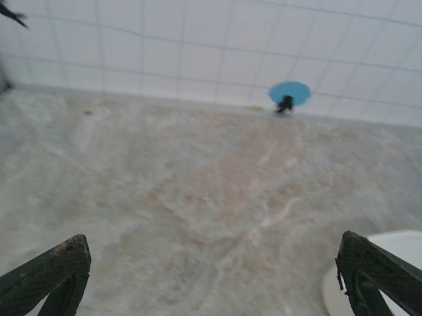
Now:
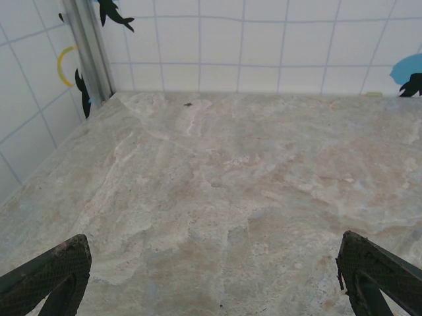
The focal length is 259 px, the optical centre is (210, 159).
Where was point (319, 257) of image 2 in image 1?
[166, 264]
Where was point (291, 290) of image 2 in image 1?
[140, 291]
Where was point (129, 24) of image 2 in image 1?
[21, 20]
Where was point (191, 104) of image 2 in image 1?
[91, 112]
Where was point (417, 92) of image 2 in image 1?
[286, 108]
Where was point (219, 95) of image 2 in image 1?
[120, 103]
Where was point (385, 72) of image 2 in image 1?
[264, 91]
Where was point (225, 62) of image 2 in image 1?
[127, 69]
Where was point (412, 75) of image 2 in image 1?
[283, 96]
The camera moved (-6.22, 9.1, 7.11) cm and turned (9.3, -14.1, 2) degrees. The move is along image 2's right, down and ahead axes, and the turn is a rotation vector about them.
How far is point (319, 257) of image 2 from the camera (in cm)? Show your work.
In image 1: (166, 264)
Lens distortion: small
Corrected for the turn = (166, 264) rotated by (-9.3, 14.1, -2) degrees = (234, 316)
Disparity in x = 234 - 319 = -85 px
Pixels from centre = 234 - 210 = 24 px
Depth = (focal length · move right - pixels from centre · move ahead) / disparity = (259 · (-6.22) - 24 · 7.11) / (-85) = (-1610.98 - 170.64) / (-85) = -1781.62 / (-85) = 21.0 cm
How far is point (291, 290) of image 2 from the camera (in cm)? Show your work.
In image 1: (140, 291)
Lens distortion: small
Corrected for the turn = (140, 291) rotated by (-9.3, 14.1, -2) degrees = (207, 345)
Disparity in x = 207 - 291 = -84 px
Pixels from centre = 207 - 210 = -3 px
Depth = (focal length · move right - pixels from centre · move ahead) / disparity = (259 · (-6.22) - (-3) · 7.11) / (-84) = (-1610.98 - (-21.33)) / (-84) = -1589.65 / (-84) = 18.9 cm
